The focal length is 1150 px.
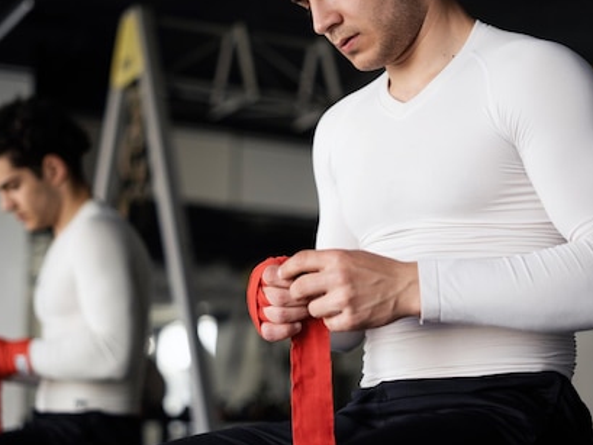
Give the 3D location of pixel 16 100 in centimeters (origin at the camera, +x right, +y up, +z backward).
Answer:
(-70, 31, -288)

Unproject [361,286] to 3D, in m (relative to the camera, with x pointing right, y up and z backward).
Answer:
(0.07, -0.06, -1.16)

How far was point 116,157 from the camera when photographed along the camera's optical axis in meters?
5.10

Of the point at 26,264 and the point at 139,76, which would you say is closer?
the point at 139,76

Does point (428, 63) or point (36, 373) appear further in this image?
point (36, 373)

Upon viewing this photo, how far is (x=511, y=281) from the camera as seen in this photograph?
46.3 inches

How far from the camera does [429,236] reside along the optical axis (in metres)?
1.35

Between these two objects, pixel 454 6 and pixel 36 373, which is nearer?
pixel 454 6

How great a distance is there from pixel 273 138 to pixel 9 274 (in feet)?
10.3

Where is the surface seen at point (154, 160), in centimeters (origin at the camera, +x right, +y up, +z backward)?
(-59, 26, -481)

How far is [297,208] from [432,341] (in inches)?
322

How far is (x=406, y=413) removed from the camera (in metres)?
1.29

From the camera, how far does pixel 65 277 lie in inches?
101

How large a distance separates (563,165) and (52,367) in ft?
5.03

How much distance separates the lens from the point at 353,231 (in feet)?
4.91

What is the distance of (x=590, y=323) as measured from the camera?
46.5 inches

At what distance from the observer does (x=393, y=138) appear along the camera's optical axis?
4.63 ft

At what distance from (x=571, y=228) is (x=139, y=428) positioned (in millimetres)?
1530

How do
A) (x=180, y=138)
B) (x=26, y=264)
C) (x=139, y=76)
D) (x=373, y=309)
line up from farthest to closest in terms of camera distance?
1. (x=180, y=138)
2. (x=26, y=264)
3. (x=139, y=76)
4. (x=373, y=309)

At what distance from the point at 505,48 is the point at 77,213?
1.57 metres

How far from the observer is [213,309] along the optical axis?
972cm

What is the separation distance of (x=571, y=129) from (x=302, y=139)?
27.1ft

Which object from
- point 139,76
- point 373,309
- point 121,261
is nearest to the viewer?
point 373,309
